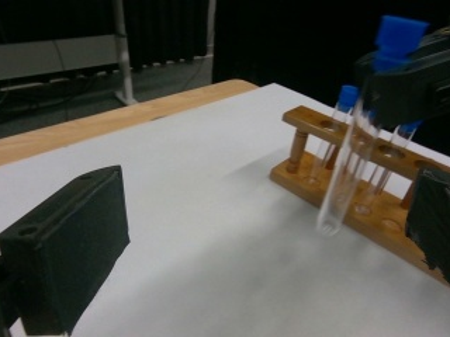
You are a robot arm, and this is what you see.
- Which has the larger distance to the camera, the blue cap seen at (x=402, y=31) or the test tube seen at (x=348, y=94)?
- the test tube
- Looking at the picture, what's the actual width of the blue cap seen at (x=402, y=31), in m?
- 0.014m
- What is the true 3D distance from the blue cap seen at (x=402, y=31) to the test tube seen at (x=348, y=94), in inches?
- 6.2in
